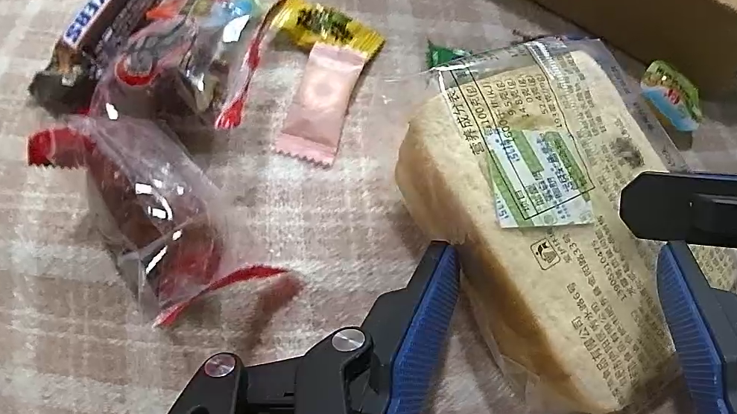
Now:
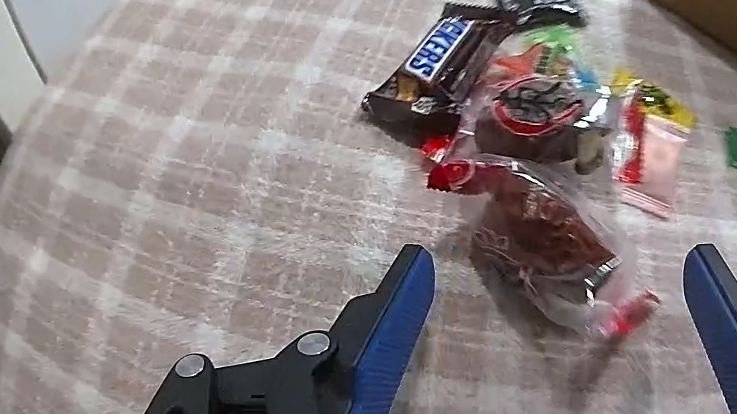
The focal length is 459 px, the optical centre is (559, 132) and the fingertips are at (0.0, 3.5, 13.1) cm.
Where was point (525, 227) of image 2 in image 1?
[109, 199]
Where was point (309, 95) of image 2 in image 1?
out of view
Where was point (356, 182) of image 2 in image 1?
[20, 172]
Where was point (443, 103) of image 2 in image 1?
[86, 70]
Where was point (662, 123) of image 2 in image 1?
[331, 51]
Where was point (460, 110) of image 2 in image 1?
[100, 74]
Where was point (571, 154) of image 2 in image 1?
[188, 103]
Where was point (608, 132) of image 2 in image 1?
[225, 69]
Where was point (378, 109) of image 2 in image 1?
[40, 88]
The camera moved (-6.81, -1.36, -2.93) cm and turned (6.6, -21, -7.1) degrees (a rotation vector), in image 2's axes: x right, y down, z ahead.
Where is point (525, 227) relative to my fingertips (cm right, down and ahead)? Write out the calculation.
Same point in image 1: (109, 199)
Lens distortion: too large to triangulate
Depth ≈ 12.8 cm
Right of the camera = (x - centre x) × depth / focal length = (525 - 559) × 12.8 / 459 = -0.9 cm
Down from the camera = (y - centre y) × depth / focal length = (227 - 132) × 12.8 / 459 = 2.6 cm
From the fingertips = (right, down, depth) - fingertips = (-0.9, 2.6, 12.8) - (0.0, 3.5, 13.1) = (-0.9, -0.9, -0.3) cm
Would the fingertips close on that exact spot? yes
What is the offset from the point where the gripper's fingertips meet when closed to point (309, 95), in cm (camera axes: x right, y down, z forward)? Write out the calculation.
Same point in image 1: out of view, so can't triangulate
Depth ≈ 16.8 cm
Right of the camera ≈ -10.2 cm
Down from the camera ≈ -1.5 cm
From the fingertips = (right, down, depth) - fingertips = (-10.2, -1.5, 16.8) - (0.0, 3.5, 13.1) = (-10.2, -5.0, 3.7) cm
Would the fingertips close on that exact spot? no
